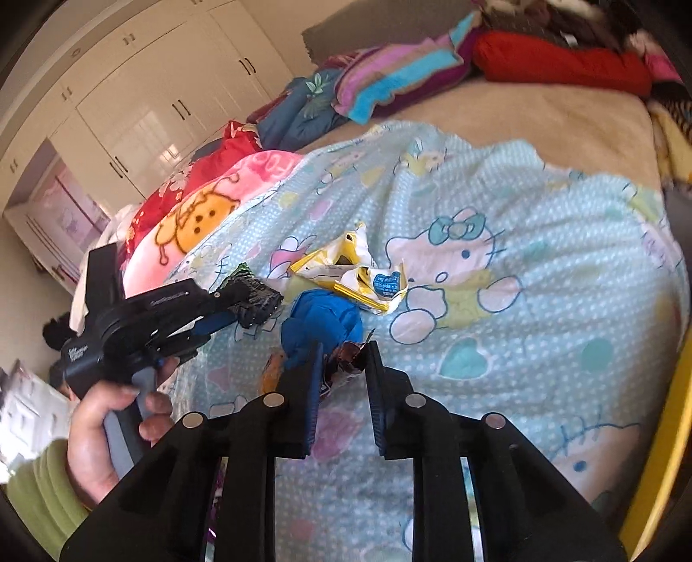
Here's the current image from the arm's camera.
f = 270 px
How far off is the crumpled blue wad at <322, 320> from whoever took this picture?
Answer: That's 0.168 meters.
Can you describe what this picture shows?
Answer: A gripper reaches towards some crumpled wrappers and a blue wad on a bed with a cartoon-cat cover, while a hand holds another gripper-like tool on the left.
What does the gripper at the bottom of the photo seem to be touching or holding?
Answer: A shiny brown wrapper
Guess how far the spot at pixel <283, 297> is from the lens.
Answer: Close to 0.241 meters.
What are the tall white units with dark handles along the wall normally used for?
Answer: Storing clothes and other belongings
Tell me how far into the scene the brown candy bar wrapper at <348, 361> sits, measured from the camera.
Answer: The camera is 0.125 meters from the brown candy bar wrapper at <348, 361>.
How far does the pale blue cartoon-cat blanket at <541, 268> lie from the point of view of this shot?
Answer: Somewhere near 0.131 meters.
